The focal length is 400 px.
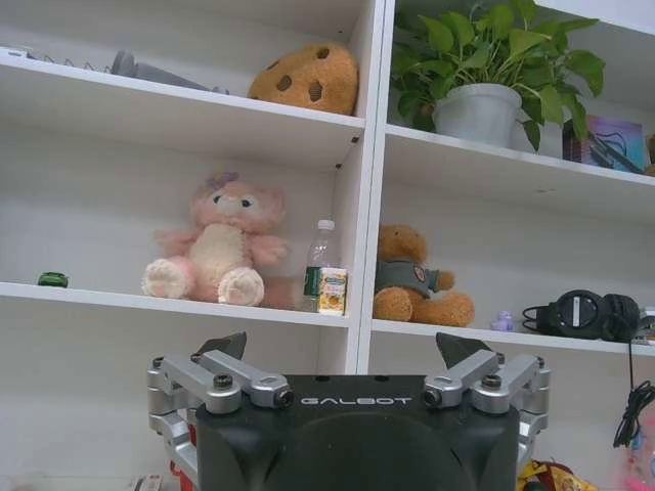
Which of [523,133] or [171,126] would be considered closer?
[171,126]

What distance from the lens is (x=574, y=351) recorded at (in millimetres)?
980

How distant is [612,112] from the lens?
1.103 m

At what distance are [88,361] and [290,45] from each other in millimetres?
818

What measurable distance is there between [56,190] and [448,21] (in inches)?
32.39

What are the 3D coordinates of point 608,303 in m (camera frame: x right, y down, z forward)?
(0.575, 0.110, 0.803)

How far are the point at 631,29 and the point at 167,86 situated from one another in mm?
969

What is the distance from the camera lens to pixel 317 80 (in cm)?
77.6

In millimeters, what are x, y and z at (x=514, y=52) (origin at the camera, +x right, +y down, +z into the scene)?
(333, -343, 694)

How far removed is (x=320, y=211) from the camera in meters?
0.910

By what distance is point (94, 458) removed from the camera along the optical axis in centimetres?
75.0

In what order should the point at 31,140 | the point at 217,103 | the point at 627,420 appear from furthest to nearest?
1. the point at 31,140
2. the point at 627,420
3. the point at 217,103

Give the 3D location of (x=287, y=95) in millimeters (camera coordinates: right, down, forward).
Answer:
(-72, -304, 792)

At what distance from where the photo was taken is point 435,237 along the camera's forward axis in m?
0.956

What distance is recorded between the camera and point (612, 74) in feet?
3.280

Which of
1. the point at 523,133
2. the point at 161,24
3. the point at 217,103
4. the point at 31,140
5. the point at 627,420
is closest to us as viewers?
the point at 217,103

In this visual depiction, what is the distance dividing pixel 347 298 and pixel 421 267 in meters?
0.236

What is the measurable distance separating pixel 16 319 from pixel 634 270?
144.3 cm

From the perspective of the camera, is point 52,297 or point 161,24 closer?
point 52,297

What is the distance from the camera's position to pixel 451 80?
0.742 m

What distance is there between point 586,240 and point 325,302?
782 mm

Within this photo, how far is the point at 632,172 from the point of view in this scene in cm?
88.7
